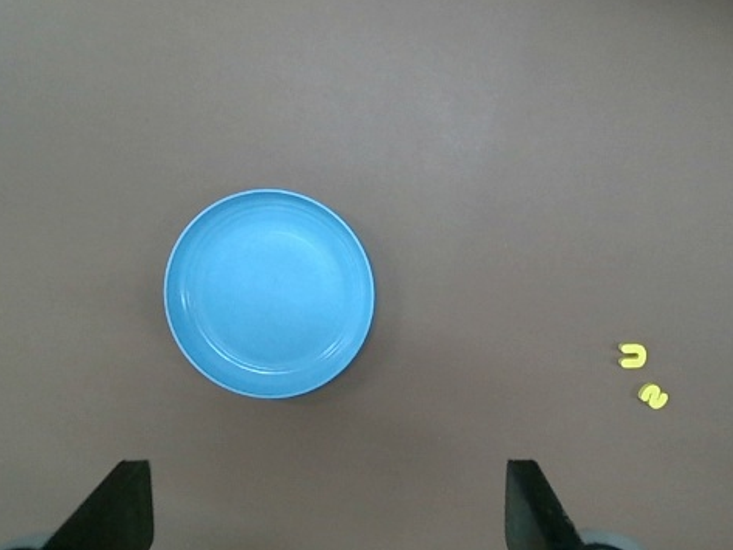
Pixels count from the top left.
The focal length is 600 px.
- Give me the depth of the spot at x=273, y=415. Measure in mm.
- about 604 mm
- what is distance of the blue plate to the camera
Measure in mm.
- about 584 mm
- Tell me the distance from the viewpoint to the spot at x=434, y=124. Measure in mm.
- about 565 mm
